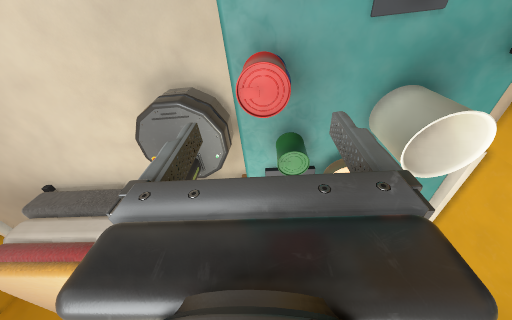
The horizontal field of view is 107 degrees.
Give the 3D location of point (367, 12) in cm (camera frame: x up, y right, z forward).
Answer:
(23.5, 17.8, 30.2)

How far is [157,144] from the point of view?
105.9 centimetres

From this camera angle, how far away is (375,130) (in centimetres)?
39.3

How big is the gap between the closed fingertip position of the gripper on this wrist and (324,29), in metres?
0.270

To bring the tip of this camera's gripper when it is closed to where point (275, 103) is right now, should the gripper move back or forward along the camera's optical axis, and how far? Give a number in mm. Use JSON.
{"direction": "forward", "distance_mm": 81}

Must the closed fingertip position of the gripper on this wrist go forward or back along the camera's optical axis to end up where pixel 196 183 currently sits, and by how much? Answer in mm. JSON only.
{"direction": "back", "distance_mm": 82}

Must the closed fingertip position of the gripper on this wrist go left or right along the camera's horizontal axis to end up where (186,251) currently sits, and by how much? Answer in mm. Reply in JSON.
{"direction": "left", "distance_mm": 27}

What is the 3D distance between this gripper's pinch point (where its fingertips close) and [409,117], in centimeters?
29.0

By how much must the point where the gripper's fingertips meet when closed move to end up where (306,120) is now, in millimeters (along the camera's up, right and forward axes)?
(60, 106, 258)

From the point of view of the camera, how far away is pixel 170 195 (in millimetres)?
76

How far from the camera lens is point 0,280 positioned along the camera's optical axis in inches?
46.38

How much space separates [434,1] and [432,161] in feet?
0.846

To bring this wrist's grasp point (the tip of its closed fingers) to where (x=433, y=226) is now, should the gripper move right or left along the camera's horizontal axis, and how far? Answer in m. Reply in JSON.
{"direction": "right", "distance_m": 0.045}

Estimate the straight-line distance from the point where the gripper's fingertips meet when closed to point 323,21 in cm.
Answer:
27.1

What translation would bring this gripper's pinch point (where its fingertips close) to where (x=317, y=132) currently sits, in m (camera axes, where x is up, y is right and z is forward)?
(0.036, 0.136, 0.275)

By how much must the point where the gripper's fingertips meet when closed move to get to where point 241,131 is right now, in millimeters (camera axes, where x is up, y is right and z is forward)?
(39, -40, 283)

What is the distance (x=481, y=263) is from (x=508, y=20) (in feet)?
5.896

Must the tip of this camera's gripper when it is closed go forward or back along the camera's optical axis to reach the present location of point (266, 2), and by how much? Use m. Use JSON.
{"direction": "forward", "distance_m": 0.138}

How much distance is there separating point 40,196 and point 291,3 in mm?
2334

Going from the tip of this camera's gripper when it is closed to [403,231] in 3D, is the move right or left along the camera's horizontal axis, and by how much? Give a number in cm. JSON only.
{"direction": "right", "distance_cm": 3.6}
